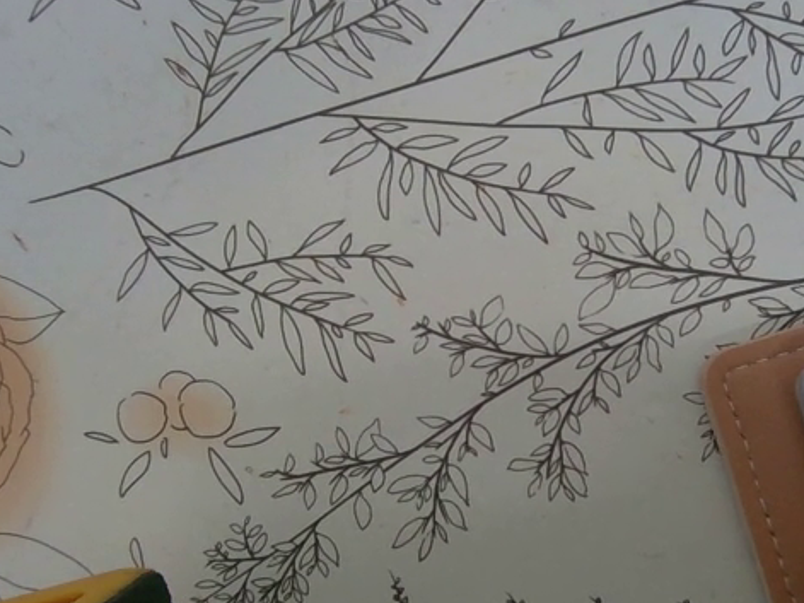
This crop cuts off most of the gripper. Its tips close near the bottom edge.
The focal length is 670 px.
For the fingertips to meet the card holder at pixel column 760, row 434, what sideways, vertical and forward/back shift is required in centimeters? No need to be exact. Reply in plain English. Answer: The end effector reaches the card holder at pixel column 760, row 434 with its fingertips after moving 4 cm right, 2 cm up and 1 cm forward.
